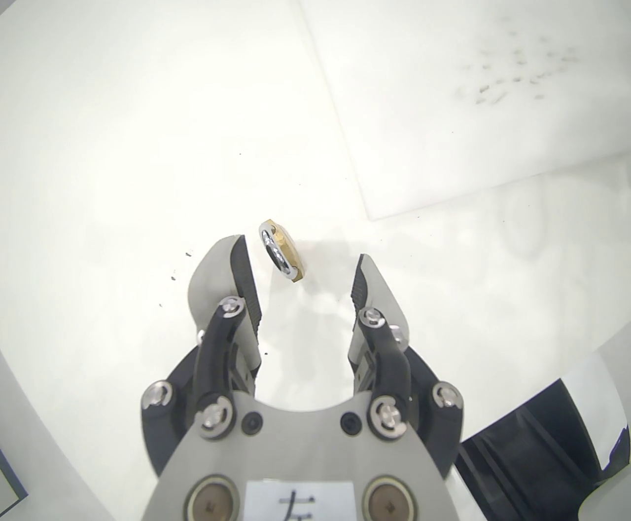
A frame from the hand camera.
What is the direct line distance between the spot at (372, 120) and the counter at (148, 123), in cm? Answer in JSON.
=> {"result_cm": 17.8}
Quick one: depth of the counter at (148, 123), in cm? Answer in JSON.
=> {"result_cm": 18.2}
From the camera, how far is the spot at (102, 126), in cm? Answer in JSON.
=> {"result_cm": 18.4}
distance camera the spot at (153, 320)
Measure in cm. Answer in JSON.
=> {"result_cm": 19.3}
